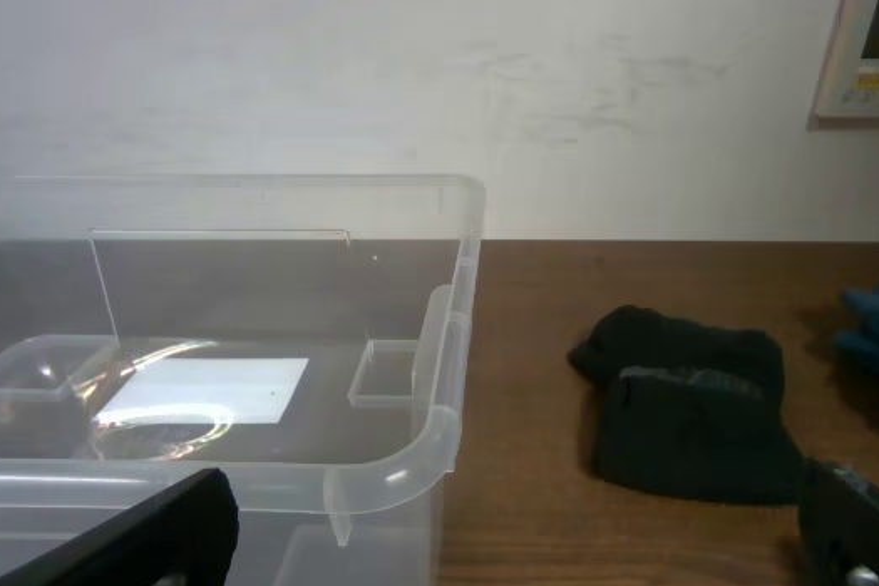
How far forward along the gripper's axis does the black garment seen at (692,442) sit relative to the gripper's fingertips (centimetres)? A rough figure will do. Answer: The black garment seen at (692,442) is 17 cm ahead.
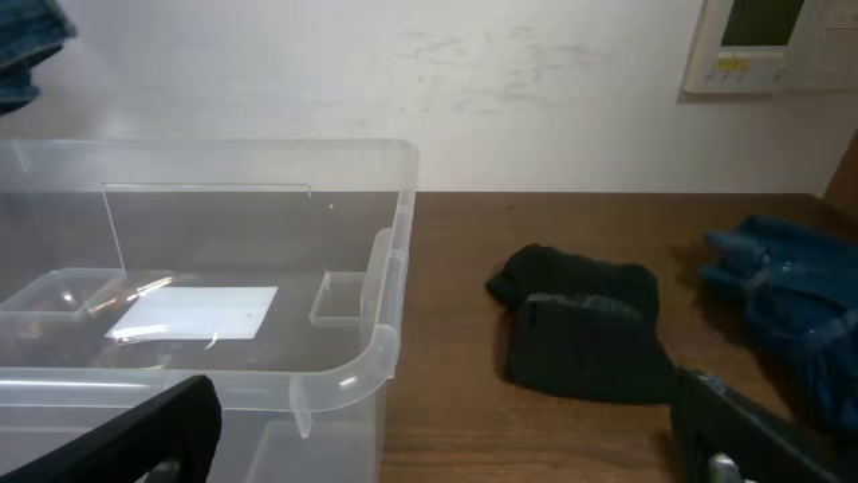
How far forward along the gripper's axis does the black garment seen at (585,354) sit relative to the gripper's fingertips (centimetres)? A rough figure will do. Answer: The black garment seen at (585,354) is 17 cm ahead.
